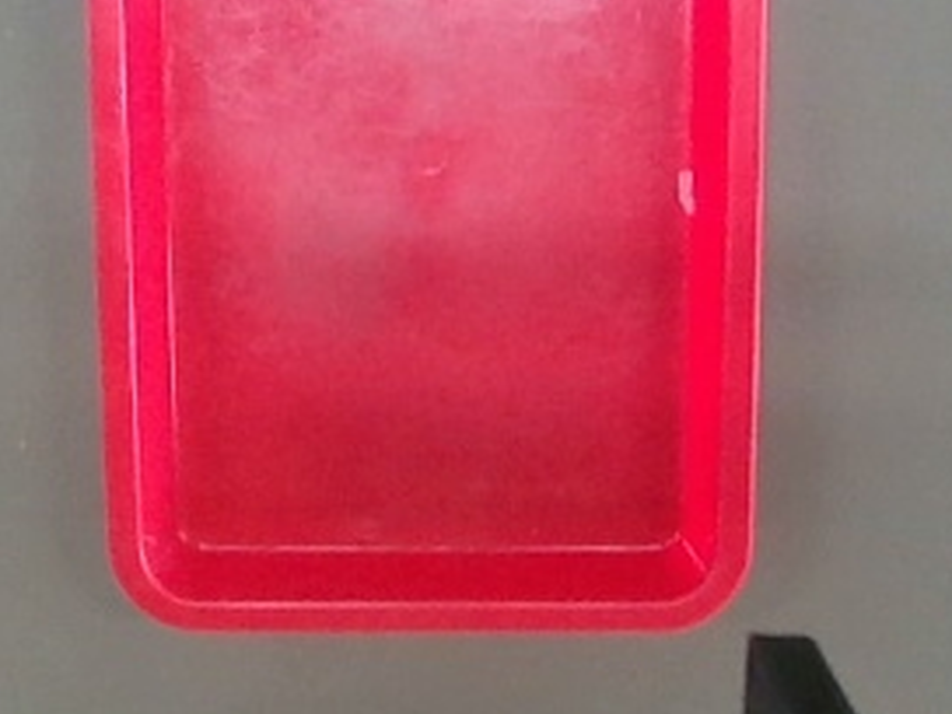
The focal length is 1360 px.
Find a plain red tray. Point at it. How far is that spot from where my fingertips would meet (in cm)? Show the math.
Where the fingertips would meet: pixel (360, 663), depth ~ 16.4 cm
Plain red tray: pixel (428, 61), depth ~ 56.4 cm
Forward = object depth - fingertip depth = 56.4 - 16.4 = 40.0 cm
Right of the fingertips ~ 0.2 cm
Down from the fingertips ~ -10.5 cm
Total distance = sqrt(forward**2 + right**2 + down**2) = sqrt(40.0**2 + 0.2**2 + (-10.5)**2) = 41.4 cm
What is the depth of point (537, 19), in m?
0.561
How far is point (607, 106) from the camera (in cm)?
56.5
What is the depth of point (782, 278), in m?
0.572
